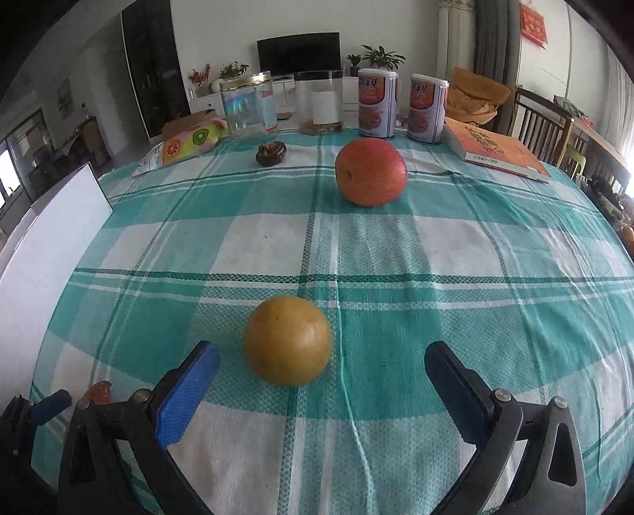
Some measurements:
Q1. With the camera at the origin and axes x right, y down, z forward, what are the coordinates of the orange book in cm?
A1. (29.6, -20.5, 29.5)

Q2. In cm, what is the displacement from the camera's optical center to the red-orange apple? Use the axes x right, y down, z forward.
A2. (4.3, -8.5, 19.2)

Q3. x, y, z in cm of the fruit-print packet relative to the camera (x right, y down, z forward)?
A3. (-24.1, -23.3, 34.6)

